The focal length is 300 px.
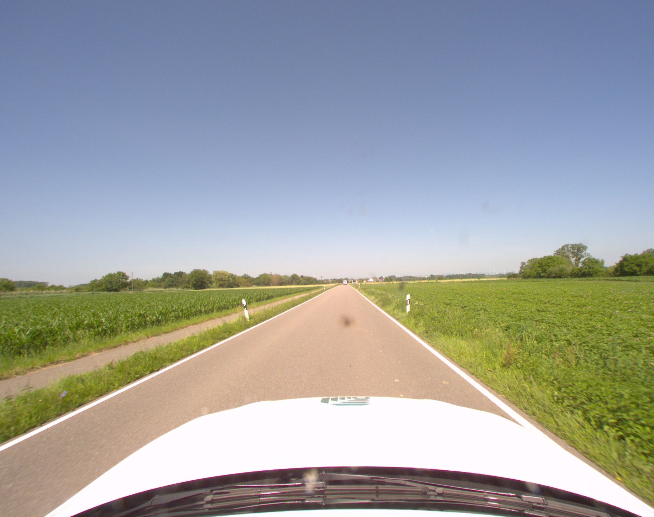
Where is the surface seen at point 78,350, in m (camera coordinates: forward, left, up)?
(9.33, 7.44, -2.74)

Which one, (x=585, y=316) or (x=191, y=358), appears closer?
(x=191, y=358)

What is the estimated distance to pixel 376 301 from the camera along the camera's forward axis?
2231cm

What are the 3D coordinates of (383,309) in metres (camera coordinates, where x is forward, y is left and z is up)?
(16.67, -3.21, -2.83)

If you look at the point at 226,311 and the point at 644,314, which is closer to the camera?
the point at 644,314

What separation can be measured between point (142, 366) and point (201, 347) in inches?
84.3

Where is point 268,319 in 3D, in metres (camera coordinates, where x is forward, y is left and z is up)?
(14.06, 2.68, -2.81)

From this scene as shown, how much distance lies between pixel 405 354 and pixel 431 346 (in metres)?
1.11

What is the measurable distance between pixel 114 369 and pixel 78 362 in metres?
3.88

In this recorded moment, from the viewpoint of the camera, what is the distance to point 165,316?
608 inches

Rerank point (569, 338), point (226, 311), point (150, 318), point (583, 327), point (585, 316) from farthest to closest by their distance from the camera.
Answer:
point (226, 311), point (150, 318), point (585, 316), point (583, 327), point (569, 338)

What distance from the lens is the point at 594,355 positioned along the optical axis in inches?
182

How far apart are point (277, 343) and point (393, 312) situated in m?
7.60

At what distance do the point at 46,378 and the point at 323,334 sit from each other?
6368mm

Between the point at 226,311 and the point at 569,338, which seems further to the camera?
the point at 226,311

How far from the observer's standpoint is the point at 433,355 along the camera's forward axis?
6140mm

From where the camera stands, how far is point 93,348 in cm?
962

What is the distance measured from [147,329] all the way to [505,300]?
19537mm

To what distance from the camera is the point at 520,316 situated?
10241 mm

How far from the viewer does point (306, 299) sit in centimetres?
2904

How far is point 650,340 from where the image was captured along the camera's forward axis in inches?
230

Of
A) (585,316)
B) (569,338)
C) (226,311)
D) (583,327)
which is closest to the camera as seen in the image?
(569,338)

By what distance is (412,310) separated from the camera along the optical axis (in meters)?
12.2
